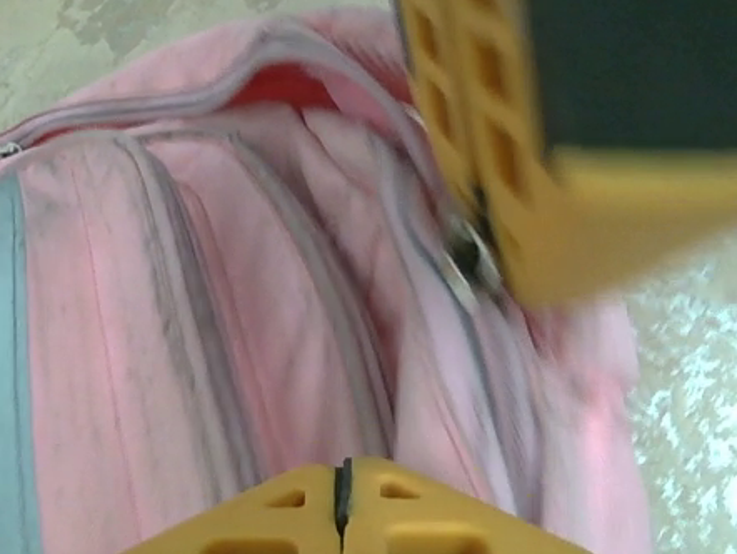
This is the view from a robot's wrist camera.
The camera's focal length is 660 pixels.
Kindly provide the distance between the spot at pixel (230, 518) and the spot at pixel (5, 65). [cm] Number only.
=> 38.9
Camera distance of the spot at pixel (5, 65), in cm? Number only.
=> 37.1
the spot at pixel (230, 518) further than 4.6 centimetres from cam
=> yes
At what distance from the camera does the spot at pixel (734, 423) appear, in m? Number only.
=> 0.219
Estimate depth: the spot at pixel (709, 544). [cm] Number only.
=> 20.4
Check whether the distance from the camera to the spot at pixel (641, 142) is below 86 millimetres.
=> yes
